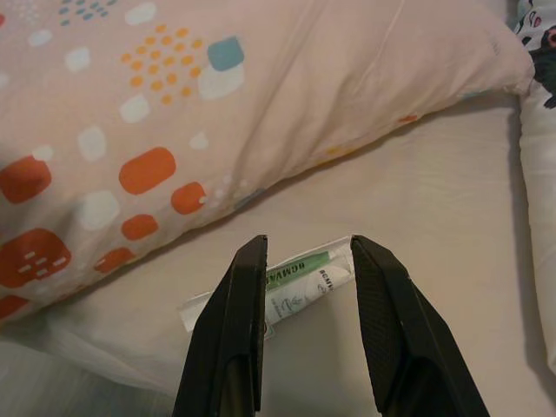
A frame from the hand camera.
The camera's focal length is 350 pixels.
Depth estimate for the spot at (384, 108), please. Roughly is fine.
Answer: About 28 centimetres.
Depth order question: does the spot at (139, 192) come after the spot at (92, 345) going away from the camera? Return a boolean.
Answer: False
How far apart, point to point, are the spot at (384, 108) and the spot at (367, 281)? Roughly is fine.
Answer: About 21 centimetres.
camera to the spot at (294, 135) distance pls
Roughly is fine.
Answer: About 26 centimetres.
Camera distance of the spot at (165, 149)? Roughly is fine.
Answer: About 23 centimetres.
Please tell me the depth of the spot at (367, 281) as seen from the camera. Roughly is fine.
Answer: About 10 centimetres.
Depth estimate for the spot at (340, 43), please. Roughly is fine.
Answer: About 25 centimetres.
